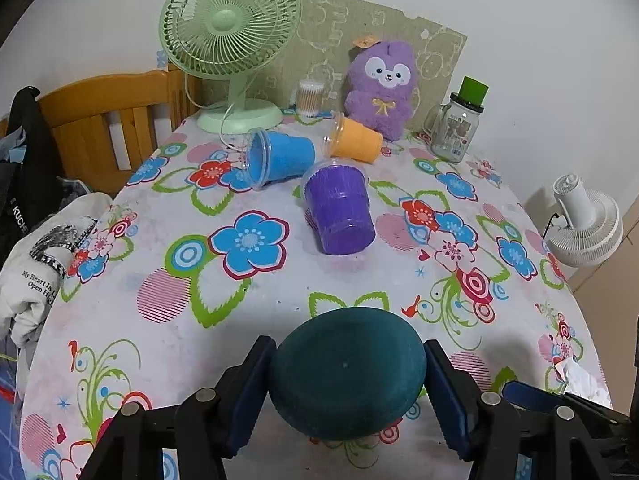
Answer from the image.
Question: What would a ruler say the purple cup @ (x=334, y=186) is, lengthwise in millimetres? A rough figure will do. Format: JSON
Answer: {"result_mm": 102}

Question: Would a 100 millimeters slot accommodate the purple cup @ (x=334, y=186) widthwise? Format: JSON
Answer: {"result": true}

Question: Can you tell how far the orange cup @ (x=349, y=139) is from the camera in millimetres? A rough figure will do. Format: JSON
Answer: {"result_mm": 381}

